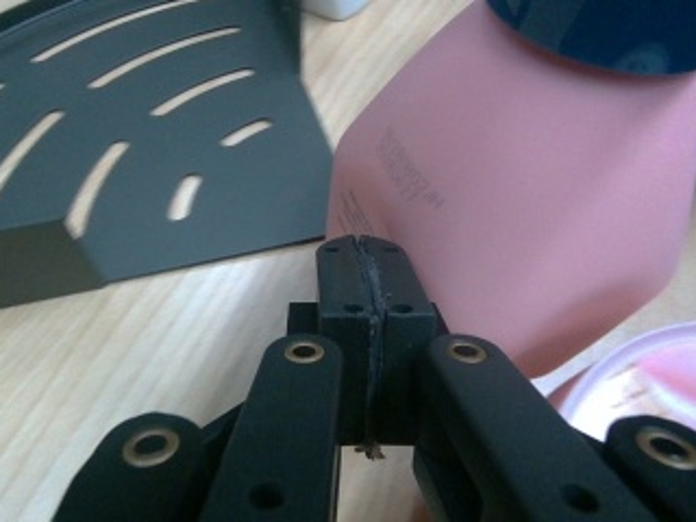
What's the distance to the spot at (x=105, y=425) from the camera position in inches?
5.5 inches
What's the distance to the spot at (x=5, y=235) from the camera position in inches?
5.2 inches
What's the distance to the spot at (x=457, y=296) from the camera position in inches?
3.8 inches
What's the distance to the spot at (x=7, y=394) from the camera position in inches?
5.6 inches
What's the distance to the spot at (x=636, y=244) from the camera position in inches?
3.4 inches
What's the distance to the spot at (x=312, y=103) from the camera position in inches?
9.0 inches
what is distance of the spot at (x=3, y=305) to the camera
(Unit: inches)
6.1 inches
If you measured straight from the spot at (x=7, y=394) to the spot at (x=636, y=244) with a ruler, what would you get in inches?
6.9 inches
